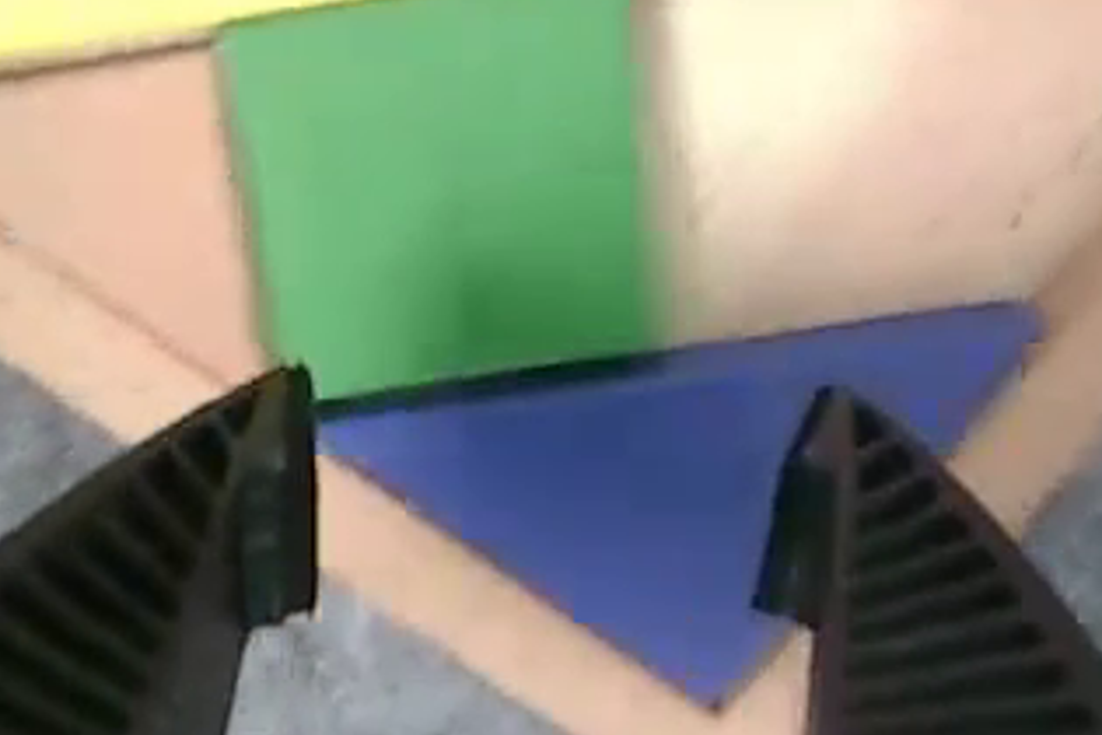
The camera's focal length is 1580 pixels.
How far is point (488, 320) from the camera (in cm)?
14.3
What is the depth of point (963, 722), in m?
0.090
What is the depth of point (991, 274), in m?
0.150
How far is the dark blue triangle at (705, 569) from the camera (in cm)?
15.6
